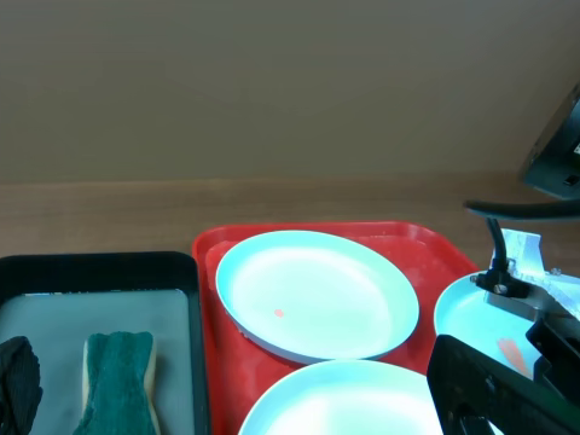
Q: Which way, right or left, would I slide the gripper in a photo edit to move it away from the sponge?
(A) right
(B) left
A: A
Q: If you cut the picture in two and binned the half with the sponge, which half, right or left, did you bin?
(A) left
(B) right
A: A
